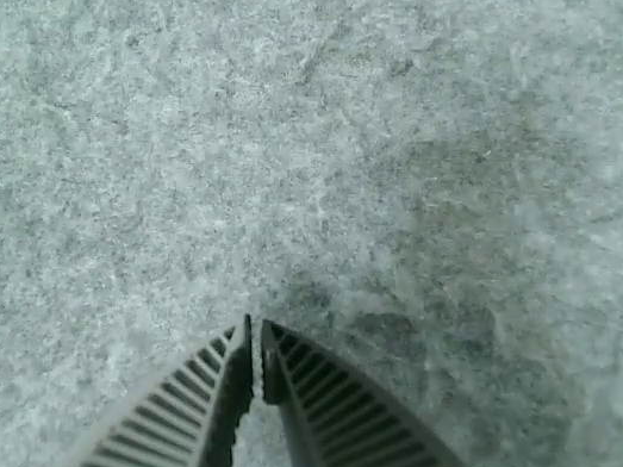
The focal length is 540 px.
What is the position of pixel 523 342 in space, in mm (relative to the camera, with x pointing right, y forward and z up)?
(55, 140, -28)

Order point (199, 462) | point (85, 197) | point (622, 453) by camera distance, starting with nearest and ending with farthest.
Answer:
point (199, 462) → point (622, 453) → point (85, 197)

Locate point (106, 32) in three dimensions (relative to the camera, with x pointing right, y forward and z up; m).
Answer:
(-0.067, 0.177, 0.066)

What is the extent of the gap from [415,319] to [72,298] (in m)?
0.095

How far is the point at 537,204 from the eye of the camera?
15.1 centimetres

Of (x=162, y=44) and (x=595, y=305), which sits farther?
(x=162, y=44)

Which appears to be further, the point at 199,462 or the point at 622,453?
the point at 622,453

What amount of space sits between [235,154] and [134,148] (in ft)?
0.103

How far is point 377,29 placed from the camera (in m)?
0.171

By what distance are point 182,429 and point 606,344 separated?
4.28 inches

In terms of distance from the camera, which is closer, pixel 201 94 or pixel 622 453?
pixel 622 453

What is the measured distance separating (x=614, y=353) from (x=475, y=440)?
0.042 m

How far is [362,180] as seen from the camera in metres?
0.156

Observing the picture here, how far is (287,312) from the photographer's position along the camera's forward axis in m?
0.144

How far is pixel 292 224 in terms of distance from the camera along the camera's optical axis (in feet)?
0.501

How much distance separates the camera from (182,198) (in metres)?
0.157

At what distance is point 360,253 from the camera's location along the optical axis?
149 millimetres

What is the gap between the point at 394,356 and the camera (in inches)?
5.52

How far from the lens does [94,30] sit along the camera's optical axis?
17.8cm

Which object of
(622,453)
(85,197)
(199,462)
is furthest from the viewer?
(85,197)

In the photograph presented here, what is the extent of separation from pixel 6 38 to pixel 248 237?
110 millimetres

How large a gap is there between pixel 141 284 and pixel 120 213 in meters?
0.023

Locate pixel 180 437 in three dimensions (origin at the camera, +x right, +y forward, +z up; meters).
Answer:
(-0.022, 0.089, -0.034)
